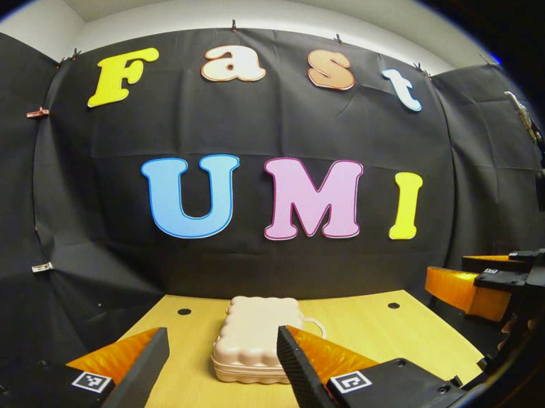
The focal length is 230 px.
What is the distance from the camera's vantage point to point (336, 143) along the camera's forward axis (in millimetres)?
795

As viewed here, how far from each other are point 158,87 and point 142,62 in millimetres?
185

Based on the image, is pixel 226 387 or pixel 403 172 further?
pixel 403 172

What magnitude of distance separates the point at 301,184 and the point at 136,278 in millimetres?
772

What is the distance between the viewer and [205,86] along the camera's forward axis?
0.711 m

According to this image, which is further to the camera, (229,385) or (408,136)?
(408,136)

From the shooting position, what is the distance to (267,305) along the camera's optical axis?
657 millimetres

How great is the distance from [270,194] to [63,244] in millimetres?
784

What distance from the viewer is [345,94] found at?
0.793 m

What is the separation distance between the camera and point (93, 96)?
0.591 meters

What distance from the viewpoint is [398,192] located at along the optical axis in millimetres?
848

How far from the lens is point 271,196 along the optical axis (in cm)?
77.6

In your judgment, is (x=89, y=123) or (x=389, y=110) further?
(x=389, y=110)

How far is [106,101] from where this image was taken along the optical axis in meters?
0.608

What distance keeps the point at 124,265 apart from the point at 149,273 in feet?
0.367

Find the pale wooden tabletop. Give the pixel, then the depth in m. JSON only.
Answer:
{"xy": [395, 334], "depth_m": 0.597}

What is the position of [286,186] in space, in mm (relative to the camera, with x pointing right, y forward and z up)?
(49, 778, 66)

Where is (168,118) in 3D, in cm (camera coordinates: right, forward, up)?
(-34.3, 69.0, 35.0)
